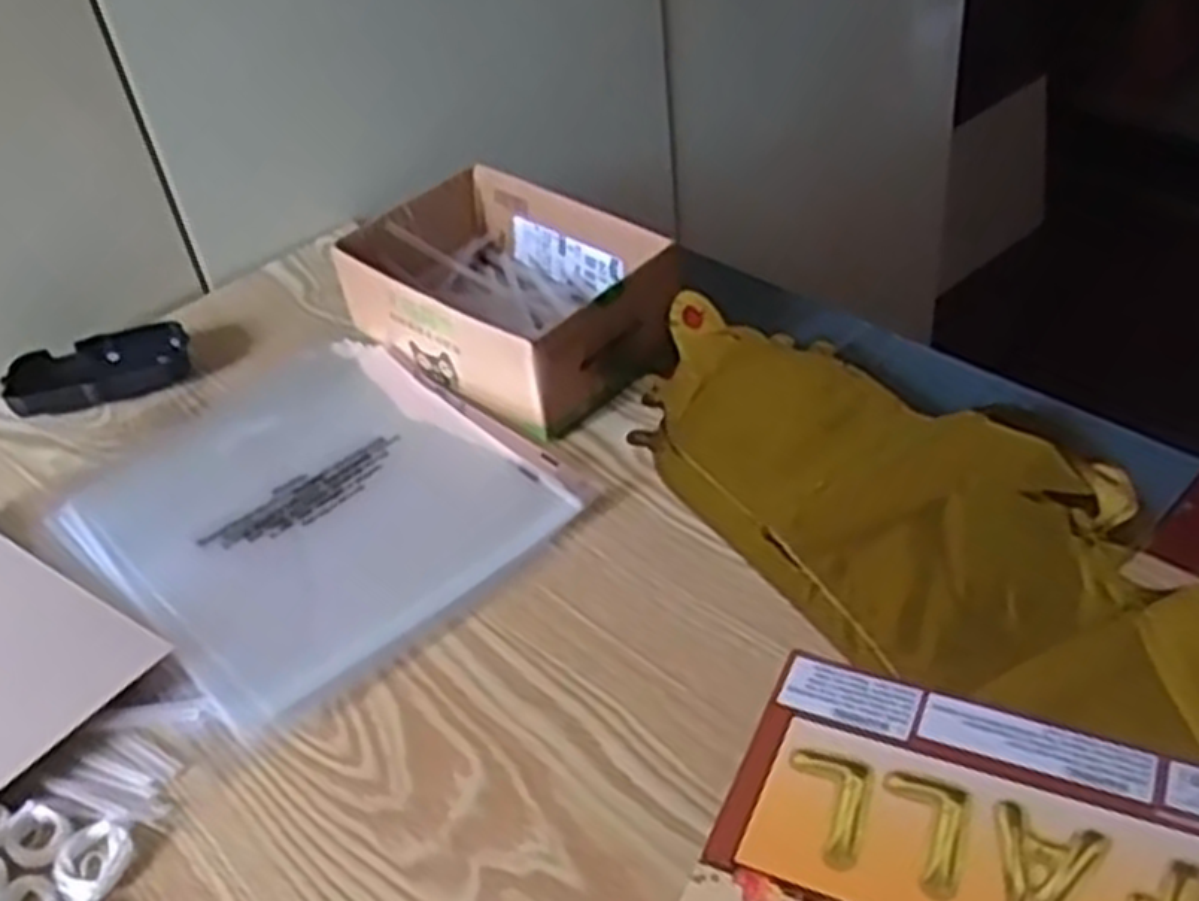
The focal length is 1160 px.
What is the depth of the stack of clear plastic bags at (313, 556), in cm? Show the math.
Edge pixels: (46, 524), (581, 504)
Real size ~ 28.7 cm
Size in the image = sqrt((581 - 46)**2 + (524 - 504)**2) = 535 px
Depth = focal length * real size / size in the image = 1160 * 28.7 / 535 = 62.2 cm
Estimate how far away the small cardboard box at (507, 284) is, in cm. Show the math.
Edge pixels: (347, 234), (657, 366)
Real size ~ 20.9 cm
Size in the image = sqrt((657 - 347)**2 + (366 - 234)**2) = 337 px
Depth = focal length * real size / size in the image = 1160 * 20.9 / 337 = 71.9 cm
